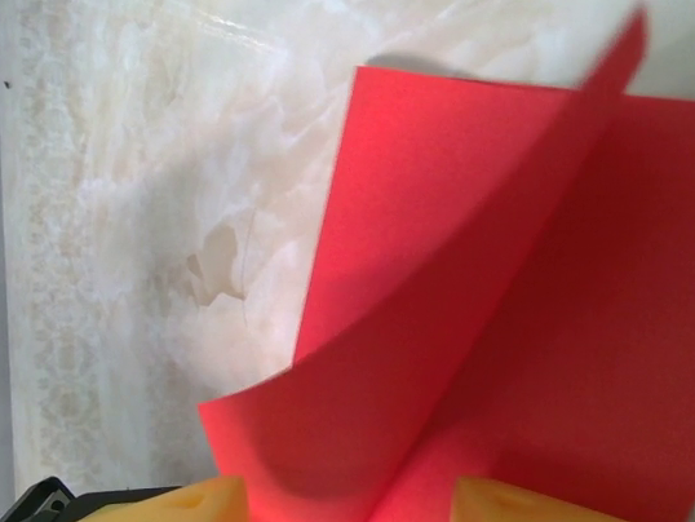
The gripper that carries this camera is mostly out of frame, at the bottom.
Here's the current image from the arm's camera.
Operator: Is it a move to the right to line the TCP up with the layered red paper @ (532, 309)?
[A] No [B] Yes
Robot: B
Operator: Along the gripper's pointing direction, how far is the fingertip plane from the layered red paper? Give it in cm.
Robot: 1.0 centimetres
Operator: Is it an upward or downward move in the gripper's image to point at the layered red paper?
[A] down [B] up
Robot: B
